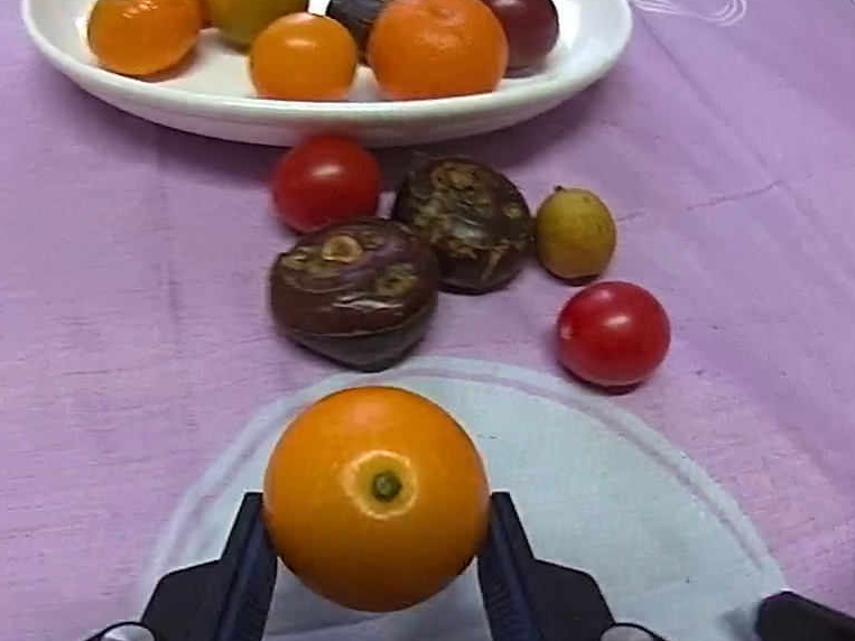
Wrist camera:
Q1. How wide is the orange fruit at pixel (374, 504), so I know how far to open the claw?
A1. 3.5 cm

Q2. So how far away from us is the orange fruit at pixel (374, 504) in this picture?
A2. 9.7 cm

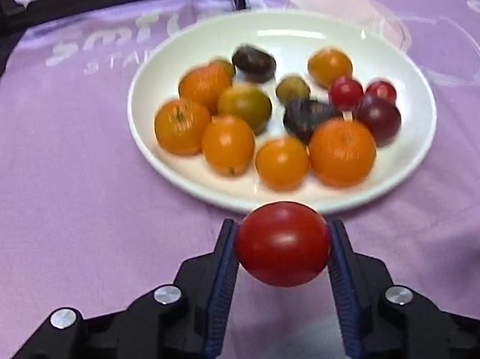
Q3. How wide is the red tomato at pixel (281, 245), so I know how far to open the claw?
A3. 3.0 cm

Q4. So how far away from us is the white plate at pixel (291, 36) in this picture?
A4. 36.2 cm

